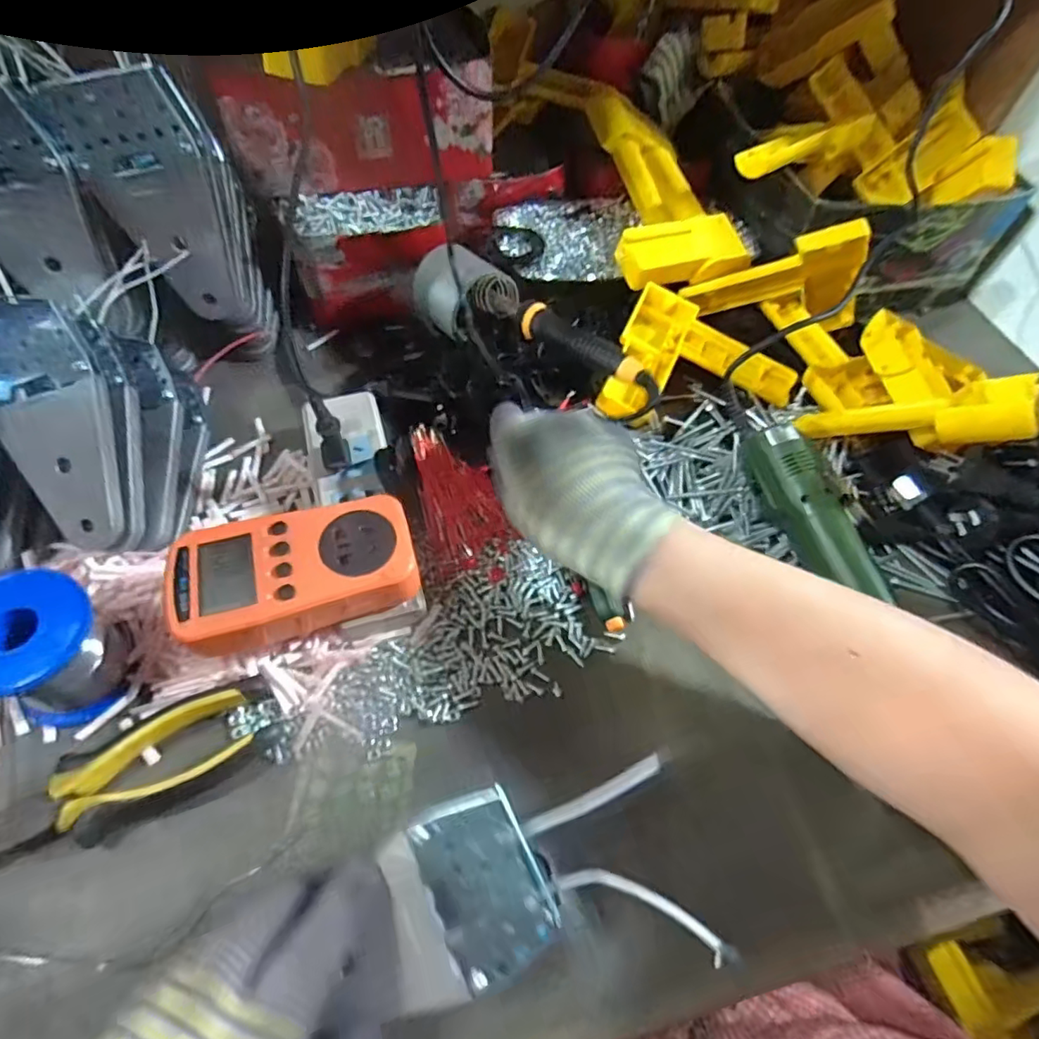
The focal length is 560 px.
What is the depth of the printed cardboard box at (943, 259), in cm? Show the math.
Edge pixels: (858, 317), (1031, 189)
Physical size ≈ 19.8 cm
Apparent size = √((1031 - 858)² + (317 - 189)²) = 215 px
Distance from the camera = focal length · physical size / apparent size = 560 · 19.8 / 215 = 51.6 cm
